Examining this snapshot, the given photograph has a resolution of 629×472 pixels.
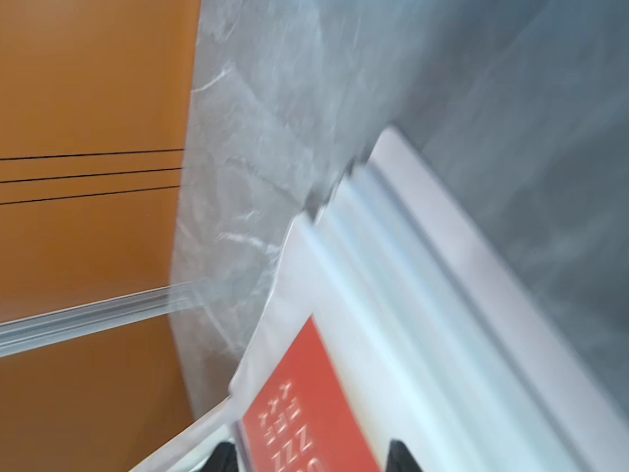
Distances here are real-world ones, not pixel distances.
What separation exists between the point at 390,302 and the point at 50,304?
73.5 cm

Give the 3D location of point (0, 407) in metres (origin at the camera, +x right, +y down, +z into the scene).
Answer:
(-0.539, 0.275, 0.623)

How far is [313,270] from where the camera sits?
0.196 meters

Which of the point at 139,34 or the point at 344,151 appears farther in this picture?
the point at 139,34

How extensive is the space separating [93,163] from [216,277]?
0.217 metres

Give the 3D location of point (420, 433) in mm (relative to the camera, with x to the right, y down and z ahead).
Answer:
(42, 72, 144)

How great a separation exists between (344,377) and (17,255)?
0.570m

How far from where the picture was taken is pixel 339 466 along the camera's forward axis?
0.186m

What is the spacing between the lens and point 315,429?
19.9 centimetres

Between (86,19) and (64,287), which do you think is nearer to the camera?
(86,19)

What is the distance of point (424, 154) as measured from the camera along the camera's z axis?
134 millimetres

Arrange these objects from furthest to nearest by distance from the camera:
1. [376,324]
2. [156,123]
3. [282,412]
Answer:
[156,123], [282,412], [376,324]

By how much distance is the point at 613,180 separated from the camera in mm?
87

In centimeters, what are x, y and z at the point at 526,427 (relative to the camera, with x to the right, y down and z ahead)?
(6.5, 5.5, 11.3)

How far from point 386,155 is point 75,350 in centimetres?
77.5

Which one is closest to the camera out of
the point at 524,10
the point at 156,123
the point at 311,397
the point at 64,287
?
the point at 524,10

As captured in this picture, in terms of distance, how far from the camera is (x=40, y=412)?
2.091 ft

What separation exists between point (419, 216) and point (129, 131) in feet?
1.354

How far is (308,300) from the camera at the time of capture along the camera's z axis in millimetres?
199

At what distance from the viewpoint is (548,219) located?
0.101 metres

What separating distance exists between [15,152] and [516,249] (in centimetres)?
49.2

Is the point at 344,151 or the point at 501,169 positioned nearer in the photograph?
the point at 501,169

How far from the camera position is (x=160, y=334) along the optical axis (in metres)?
0.769
